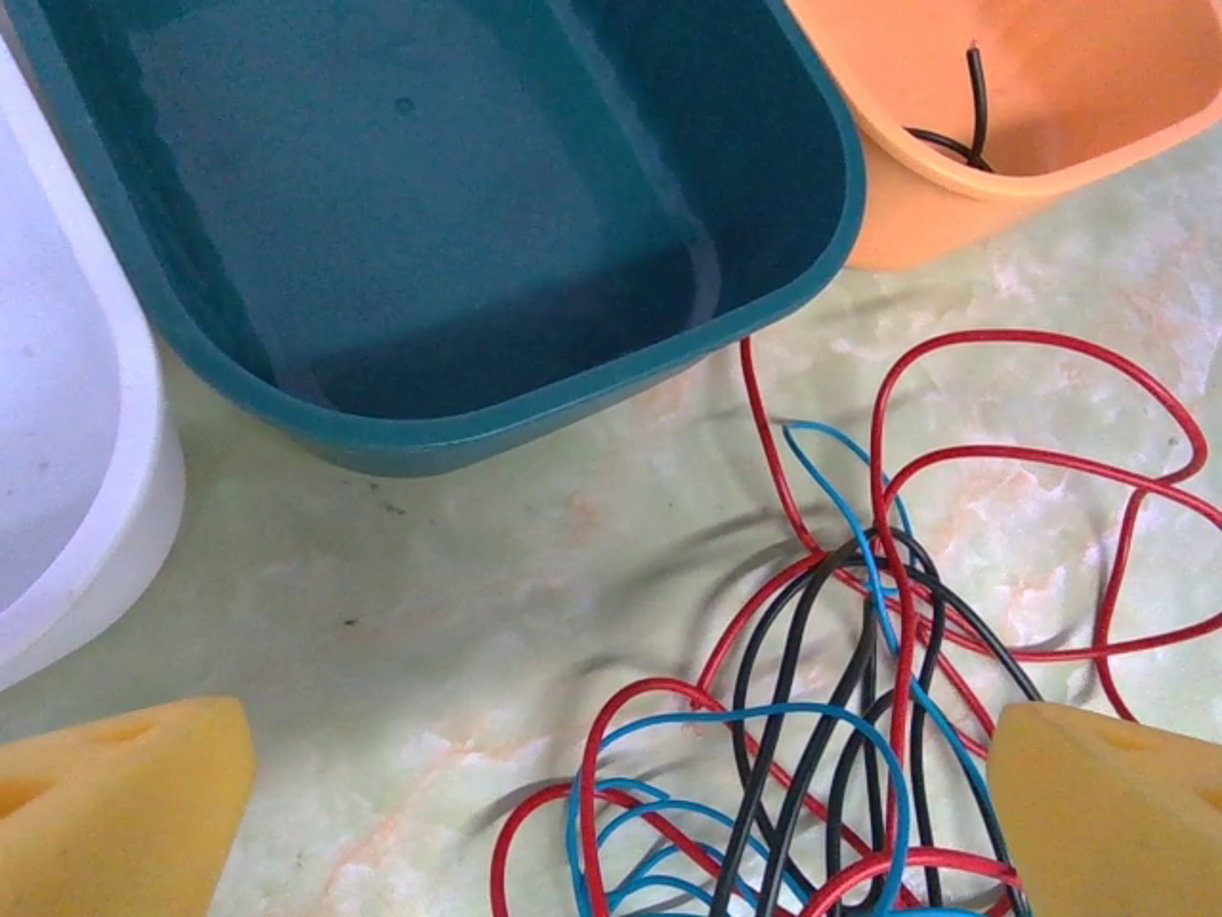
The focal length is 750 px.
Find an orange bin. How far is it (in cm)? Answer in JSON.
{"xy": [1100, 85], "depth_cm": 27.9}
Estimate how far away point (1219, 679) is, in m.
0.25
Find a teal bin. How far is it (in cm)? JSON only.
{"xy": [430, 228], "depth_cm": 21.7}
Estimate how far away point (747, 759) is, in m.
0.20
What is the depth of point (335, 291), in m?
0.20
